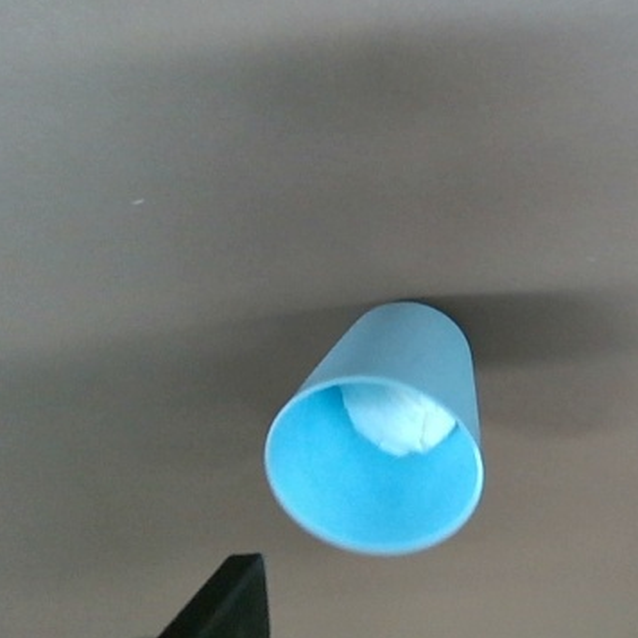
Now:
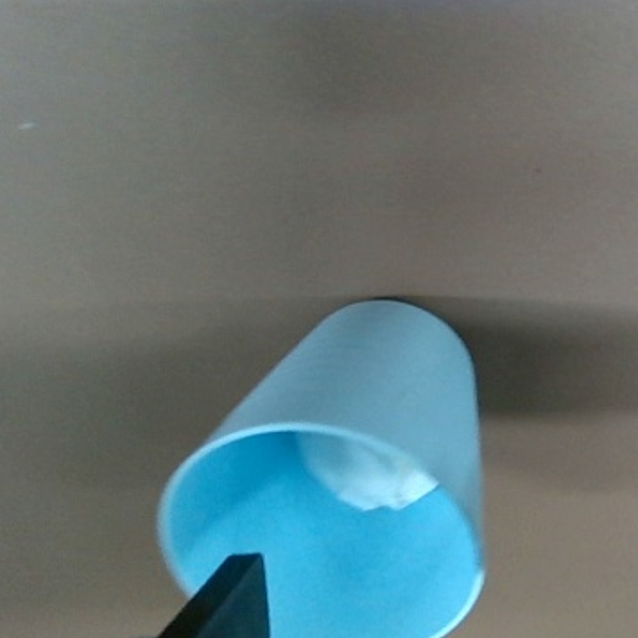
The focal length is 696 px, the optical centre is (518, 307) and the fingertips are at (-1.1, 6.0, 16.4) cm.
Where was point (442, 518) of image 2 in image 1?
[454, 454]
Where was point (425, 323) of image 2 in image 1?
[434, 316]
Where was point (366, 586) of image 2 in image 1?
[403, 505]
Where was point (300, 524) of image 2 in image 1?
[354, 467]
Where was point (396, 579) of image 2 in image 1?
[424, 499]
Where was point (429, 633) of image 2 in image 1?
[449, 528]
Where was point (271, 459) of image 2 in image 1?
[329, 423]
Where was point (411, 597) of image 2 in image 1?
[435, 509]
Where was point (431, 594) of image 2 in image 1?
[448, 505]
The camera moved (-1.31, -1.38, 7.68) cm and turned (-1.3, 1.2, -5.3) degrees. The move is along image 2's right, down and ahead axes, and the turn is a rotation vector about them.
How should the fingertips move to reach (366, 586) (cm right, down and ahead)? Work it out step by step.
Match in image 1: (403, 505)
Lens distortion: small
Corrected for the turn = (403, 505) rotated by (1.3, -1.2, 5.3) degrees = (372, 477)
Disparity in y = 477 - 586 = -109 px
Pixels from centre = 477 - 307 = 170 px
Depth = (focal length * move down - pixels from centre * move ahead) / disparity = (696 * (-1.38) - 170 * 7.68) / (-109) = (-960.48 - 1305.6) / (-109) = -2266.08 / (-109) = 20.8 cm
Right of the camera = (x - centre x) * depth / focal length = (366 - 518) * 20.8 / 696 = -4.5 cm
Down from the camera = (y - centre y) * depth / focal length = (586 - 307) * 20.8 / 696 = 8.3 cm
Offset = (right, down, depth) - fingertips = (-4.5, 8.3, 20.8) - (-1.1, 6.0, 16.4) = (-3.4, 2.3, 4.4) cm
Between the fingers? no
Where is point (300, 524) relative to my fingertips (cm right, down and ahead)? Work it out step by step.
Match in image 1: (354, 467)
Lens distortion: small
Corrected for the turn = (354, 467) rotated by (1.3, -1.2, 5.3) degrees = (326, 435)
Disparity in y = 435 - 524 = -89 px
Pixels from centre = 435 - 307 = 128 px
Depth = (focal length * move down - pixels from centre * move ahead) / disparity = (696 * (-1.38) - 128 * 7.68) / (-89) = (-960.48 - 983.04) / (-89) = -1943.52 / (-89) = 21.8 cm
Right of the camera = (x - centre x) * depth / focal length = (300 - 518) * 21.8 / 696 = -6.8 cm
Down from the camera = (y - centre y) * depth / focal length = (524 - 307) * 21.8 / 696 = 6.8 cm
Offset = (right, down, depth) - fingertips = (-6.8, 6.8, 21.8) - (-1.1, 6.0, 16.4) = (-5.7, 0.8, 5.4) cm
Between the fingers? no
